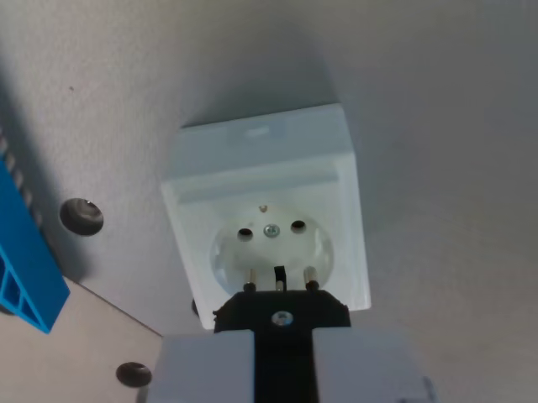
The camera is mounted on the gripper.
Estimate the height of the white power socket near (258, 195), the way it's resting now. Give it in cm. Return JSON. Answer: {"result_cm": 4.9}
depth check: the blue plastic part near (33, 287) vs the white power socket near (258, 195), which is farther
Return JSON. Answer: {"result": "blue plastic part"}
